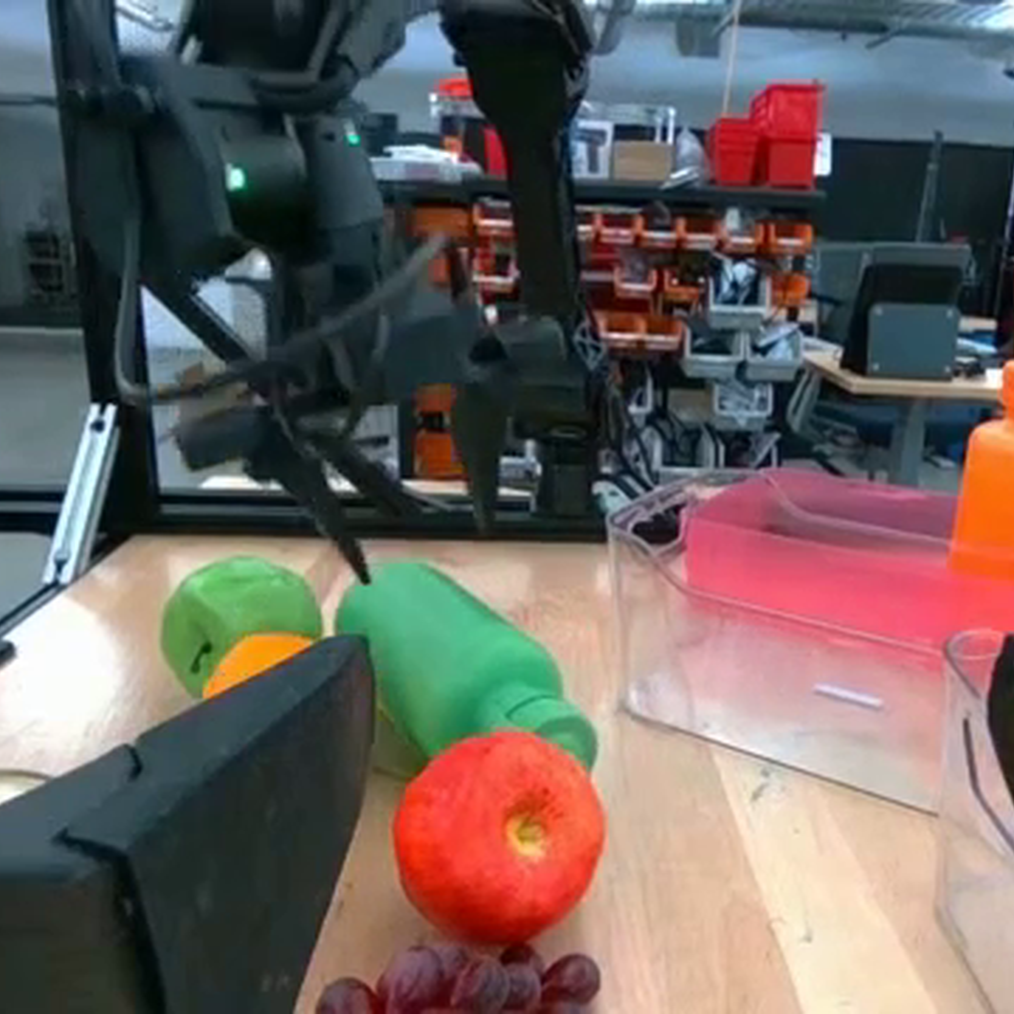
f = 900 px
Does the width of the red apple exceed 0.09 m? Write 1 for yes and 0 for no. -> 0
